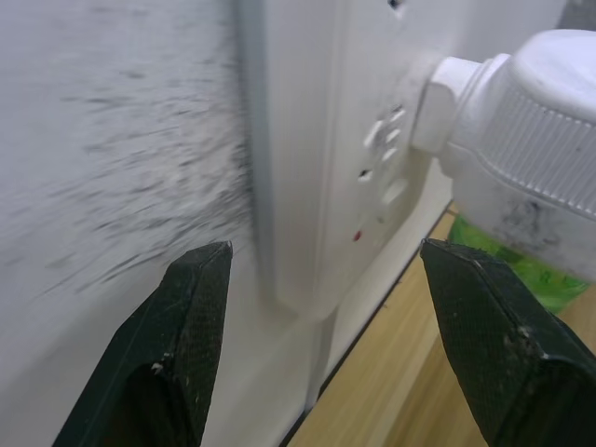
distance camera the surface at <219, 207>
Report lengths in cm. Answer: About 10.4cm.
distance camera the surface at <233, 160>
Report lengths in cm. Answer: About 10.1cm.
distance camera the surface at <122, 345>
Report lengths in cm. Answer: About 6.1cm.
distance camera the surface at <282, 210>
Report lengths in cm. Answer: About 11.1cm.
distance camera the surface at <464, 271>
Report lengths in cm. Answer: About 7.7cm.
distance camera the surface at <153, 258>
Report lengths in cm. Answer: About 9.5cm.
